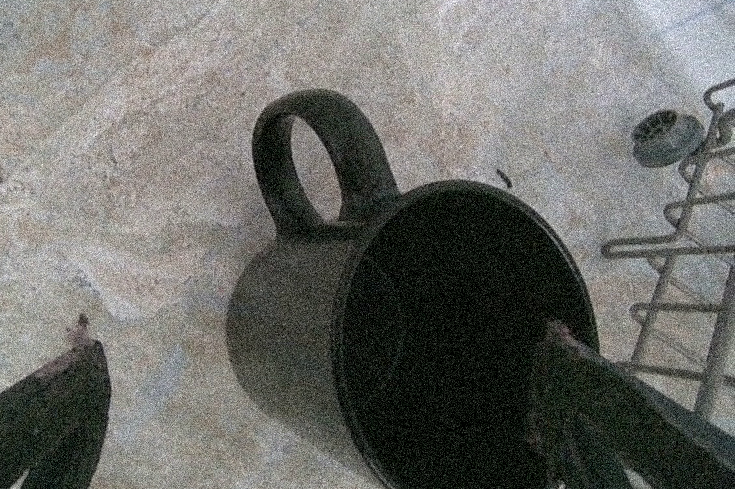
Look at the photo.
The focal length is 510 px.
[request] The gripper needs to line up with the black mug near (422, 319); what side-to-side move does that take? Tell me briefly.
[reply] About 4.1 centimetres to the right, I think.
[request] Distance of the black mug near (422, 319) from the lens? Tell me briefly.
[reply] Around 20.4 centimetres.
